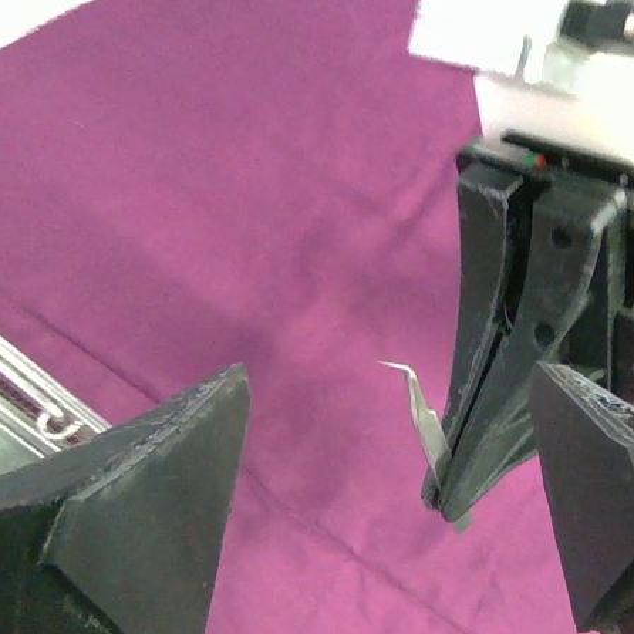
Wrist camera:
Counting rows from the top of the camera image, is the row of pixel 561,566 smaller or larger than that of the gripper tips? larger
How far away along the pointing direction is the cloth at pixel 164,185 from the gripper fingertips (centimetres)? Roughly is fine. about 26 cm
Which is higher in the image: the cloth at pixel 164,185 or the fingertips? the cloth at pixel 164,185
